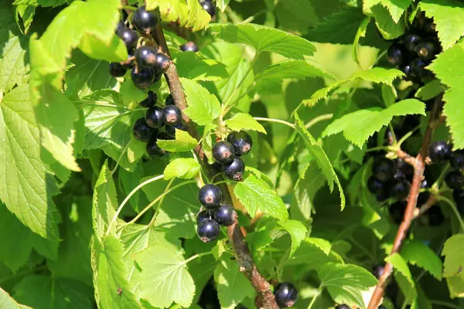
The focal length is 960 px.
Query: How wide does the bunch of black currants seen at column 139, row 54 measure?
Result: 2.7 cm
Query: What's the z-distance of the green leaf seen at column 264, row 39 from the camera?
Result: 48.8 cm
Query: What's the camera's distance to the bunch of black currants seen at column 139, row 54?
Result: 44.6 cm
